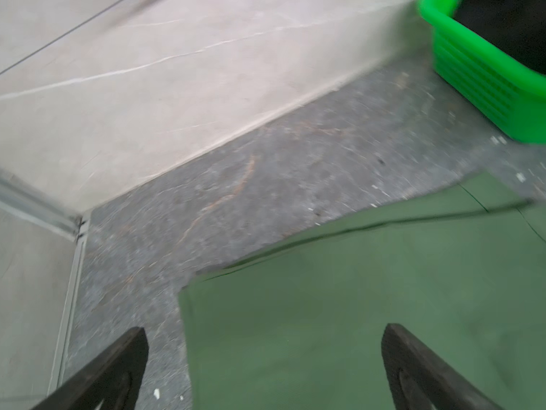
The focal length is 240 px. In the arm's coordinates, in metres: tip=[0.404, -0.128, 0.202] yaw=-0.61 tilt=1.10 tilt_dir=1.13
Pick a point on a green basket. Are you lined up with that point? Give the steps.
Green basket: at (540, 109)
Going straight down, the gripper lands at: (324, 368)
Gap right in the picture: about 0.240 m
Gap up in the picture: about 0.189 m
Picture right, in the arm's axes = (cos(yaw), sin(yaw)) = (cos(-0.61), sin(-0.61)) = (0.820, -0.573)
Picture up, in the arm's axes = (-sin(yaw), cos(yaw)) = (0.573, 0.820)
Move = gap right * picture right + gap up * picture up = 0.240 * (0.820, -0.573) + 0.189 * (0.573, 0.820) = (0.305, 0.017) m
New position = tip + move = (0.404, -0.128) + (0.305, 0.017) = (0.709, -0.111) m
Length of the move = sqrt(0.305^2 + 0.017^2) = 0.305 m
Lined up (within 0.02 m)? 0.305 >= 0.02, so no
